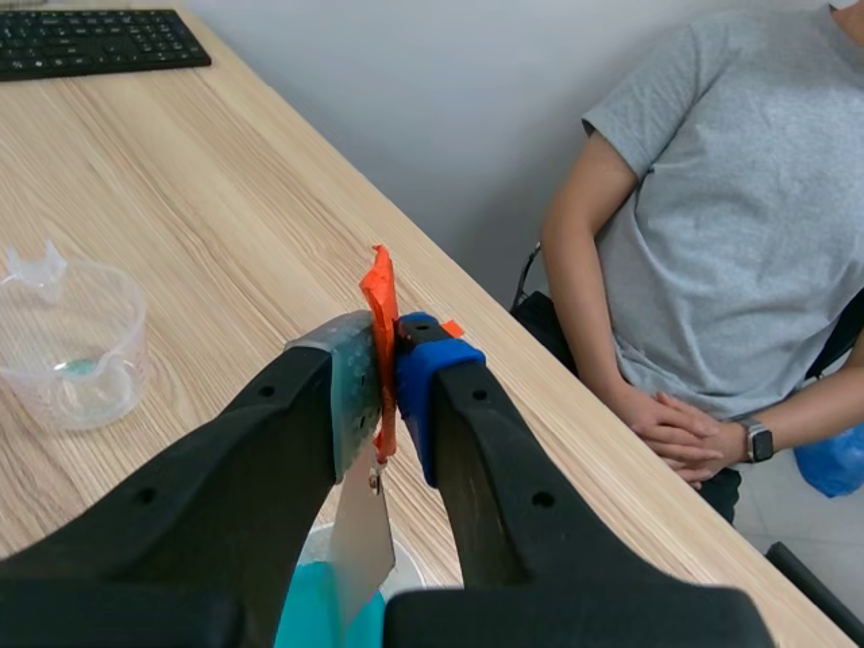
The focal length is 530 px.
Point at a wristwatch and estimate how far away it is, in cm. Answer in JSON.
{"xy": [760, 439], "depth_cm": 69.5}
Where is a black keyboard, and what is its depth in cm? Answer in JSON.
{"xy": [43, 43], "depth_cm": 58.8}
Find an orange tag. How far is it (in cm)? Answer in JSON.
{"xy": [370, 286], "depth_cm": 12.0}
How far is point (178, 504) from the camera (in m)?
0.062
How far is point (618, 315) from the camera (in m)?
0.756
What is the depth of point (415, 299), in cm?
53.6
